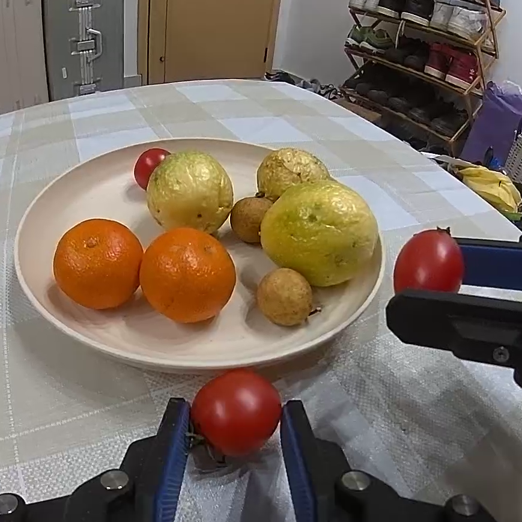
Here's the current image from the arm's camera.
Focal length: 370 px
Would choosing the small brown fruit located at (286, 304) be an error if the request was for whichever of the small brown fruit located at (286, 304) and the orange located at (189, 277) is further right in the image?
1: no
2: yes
1
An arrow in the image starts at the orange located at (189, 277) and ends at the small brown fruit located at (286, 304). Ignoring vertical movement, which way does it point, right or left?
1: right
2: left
1
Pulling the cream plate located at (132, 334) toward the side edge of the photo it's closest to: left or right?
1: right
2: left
2
